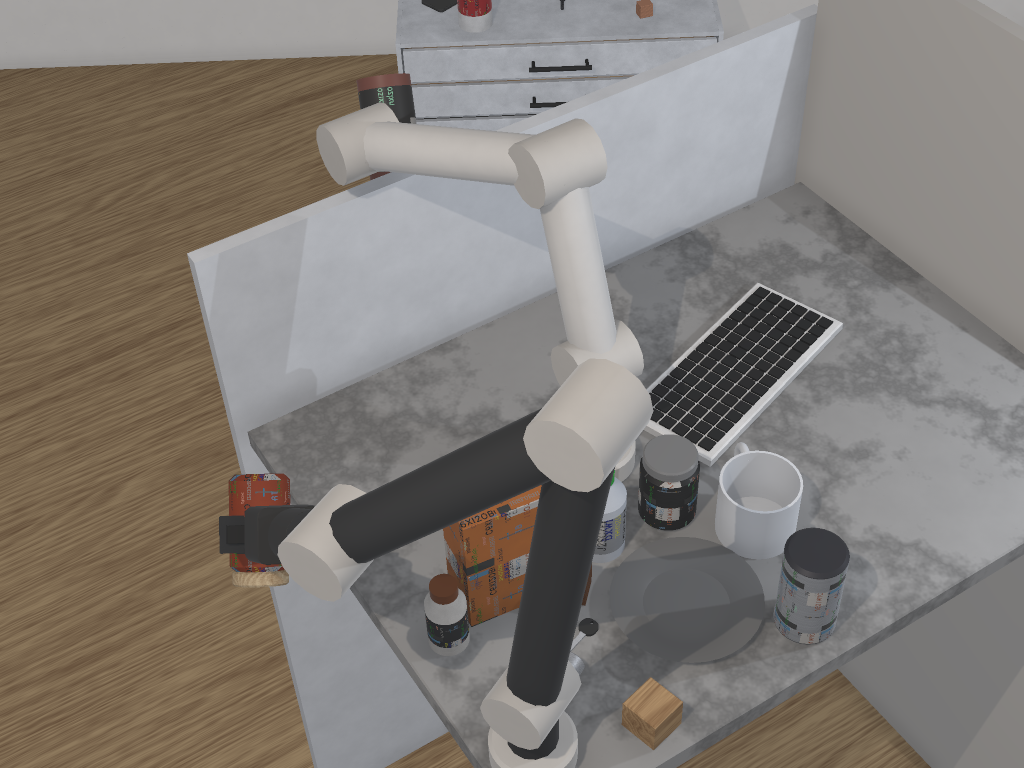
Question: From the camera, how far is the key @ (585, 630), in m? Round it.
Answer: Estimated at 1.6 m.

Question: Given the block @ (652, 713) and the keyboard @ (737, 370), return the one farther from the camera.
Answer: The farther one is the keyboard.

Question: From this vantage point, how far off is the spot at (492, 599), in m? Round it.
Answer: Its depth is about 1.6 m.

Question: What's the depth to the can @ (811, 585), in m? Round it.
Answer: Looks like 1.5 m.

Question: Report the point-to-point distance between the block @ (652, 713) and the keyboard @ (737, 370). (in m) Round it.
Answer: Roughly 0.5 m.

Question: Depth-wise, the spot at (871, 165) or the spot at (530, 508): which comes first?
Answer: The spot at (530, 508), I think.

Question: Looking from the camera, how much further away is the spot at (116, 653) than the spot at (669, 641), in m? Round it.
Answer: 1.1 m.

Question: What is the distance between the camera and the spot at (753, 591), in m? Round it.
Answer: About 1.6 m.

